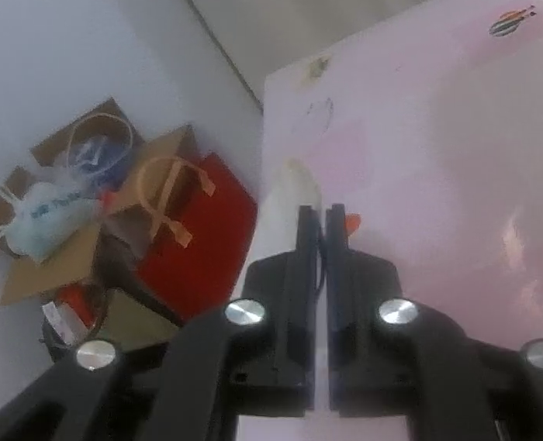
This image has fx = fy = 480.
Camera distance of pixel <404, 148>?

345 millimeters

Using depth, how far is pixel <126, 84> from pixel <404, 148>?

869 millimeters

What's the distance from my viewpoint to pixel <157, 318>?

1043 millimeters

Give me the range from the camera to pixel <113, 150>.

1067 millimeters

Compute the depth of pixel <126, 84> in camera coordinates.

1047 millimeters

